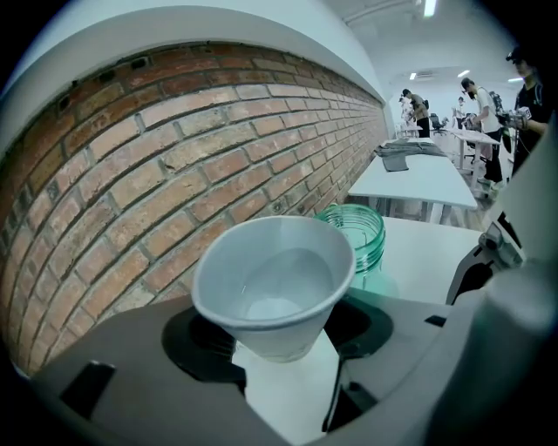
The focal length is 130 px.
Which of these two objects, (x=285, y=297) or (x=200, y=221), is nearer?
(x=285, y=297)

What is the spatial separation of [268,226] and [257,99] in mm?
412

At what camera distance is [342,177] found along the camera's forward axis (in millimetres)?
650

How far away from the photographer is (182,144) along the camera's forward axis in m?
0.21

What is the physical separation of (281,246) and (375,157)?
129.7cm

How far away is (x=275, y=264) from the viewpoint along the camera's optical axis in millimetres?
98

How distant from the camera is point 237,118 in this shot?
276 millimetres

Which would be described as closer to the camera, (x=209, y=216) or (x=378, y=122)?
(x=209, y=216)

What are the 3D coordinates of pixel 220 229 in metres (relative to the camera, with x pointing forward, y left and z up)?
(0.292, 0.131, -0.019)

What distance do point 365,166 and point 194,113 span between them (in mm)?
1192

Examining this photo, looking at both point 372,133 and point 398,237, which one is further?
point 372,133

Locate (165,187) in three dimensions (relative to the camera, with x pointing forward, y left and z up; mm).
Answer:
(208, 217, 66)

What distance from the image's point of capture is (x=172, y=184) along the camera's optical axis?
216 mm

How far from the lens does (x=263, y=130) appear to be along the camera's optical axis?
327 millimetres

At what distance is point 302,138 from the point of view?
16.81 inches

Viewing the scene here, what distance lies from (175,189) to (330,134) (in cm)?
66.8

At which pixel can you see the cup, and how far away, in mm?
(274,283), 99 mm

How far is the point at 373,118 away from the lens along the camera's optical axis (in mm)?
1207
